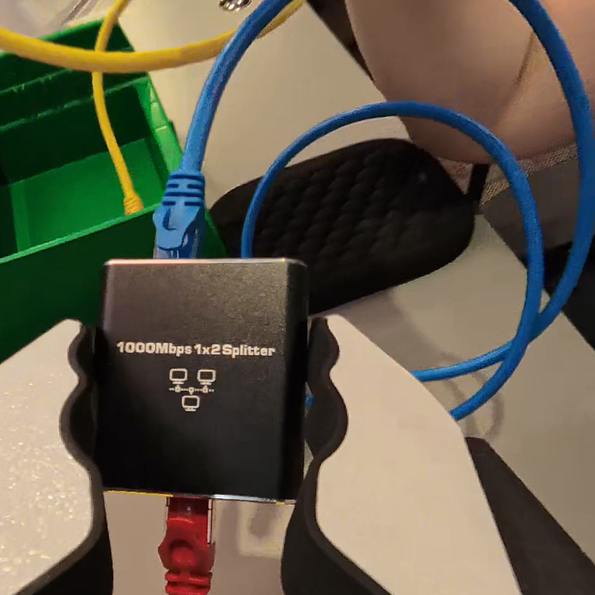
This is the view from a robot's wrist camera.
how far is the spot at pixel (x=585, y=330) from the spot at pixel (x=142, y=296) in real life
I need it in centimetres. Close to 48.3 cm.
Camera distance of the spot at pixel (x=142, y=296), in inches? Looks like 5.1 in.
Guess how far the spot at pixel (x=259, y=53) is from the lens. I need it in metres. About 0.554 m from the camera.
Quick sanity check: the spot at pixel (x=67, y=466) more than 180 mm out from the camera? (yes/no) No.
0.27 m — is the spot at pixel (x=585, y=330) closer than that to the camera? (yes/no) No.
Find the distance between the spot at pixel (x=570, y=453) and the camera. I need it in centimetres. It's roughly 31.8 cm from the lens.
